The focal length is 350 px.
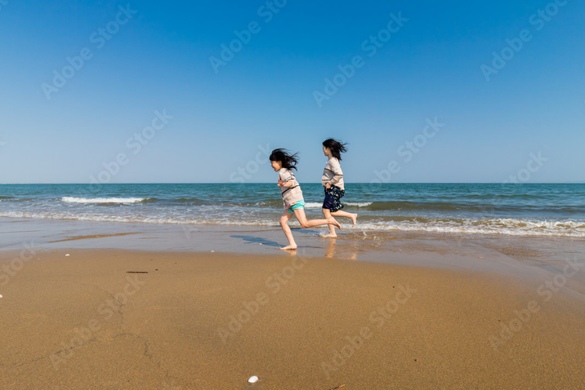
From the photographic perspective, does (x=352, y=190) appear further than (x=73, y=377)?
Yes

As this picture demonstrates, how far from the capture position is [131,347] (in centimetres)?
243

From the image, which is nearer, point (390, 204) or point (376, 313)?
point (376, 313)

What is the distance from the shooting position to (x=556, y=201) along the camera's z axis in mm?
19650

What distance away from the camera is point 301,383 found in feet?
6.67

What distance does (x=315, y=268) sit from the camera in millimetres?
4669

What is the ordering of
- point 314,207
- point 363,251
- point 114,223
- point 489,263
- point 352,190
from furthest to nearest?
point 352,190 → point 314,207 → point 114,223 → point 363,251 → point 489,263

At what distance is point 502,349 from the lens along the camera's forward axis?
2.39 m

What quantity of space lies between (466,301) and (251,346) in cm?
219

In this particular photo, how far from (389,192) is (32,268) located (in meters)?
31.5

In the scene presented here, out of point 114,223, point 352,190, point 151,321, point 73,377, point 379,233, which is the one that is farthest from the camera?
point 352,190

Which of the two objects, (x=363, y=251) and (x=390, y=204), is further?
(x=390, y=204)

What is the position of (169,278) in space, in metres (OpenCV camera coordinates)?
(-1.44, 0.99, 4.17)

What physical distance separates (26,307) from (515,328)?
4.20 metres

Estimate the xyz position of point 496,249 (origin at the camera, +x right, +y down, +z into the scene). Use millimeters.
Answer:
(3787, 1012, 6306)

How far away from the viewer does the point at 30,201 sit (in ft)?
75.0

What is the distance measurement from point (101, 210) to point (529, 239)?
1596cm

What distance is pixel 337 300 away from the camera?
11.1ft

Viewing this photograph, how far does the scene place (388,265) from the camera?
16.0ft

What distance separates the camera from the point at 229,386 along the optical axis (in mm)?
1997

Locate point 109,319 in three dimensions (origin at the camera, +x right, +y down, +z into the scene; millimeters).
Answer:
(-1504, 1029, 2930)

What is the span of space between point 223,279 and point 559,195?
30332 millimetres

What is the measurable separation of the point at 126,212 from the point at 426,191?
32396 mm
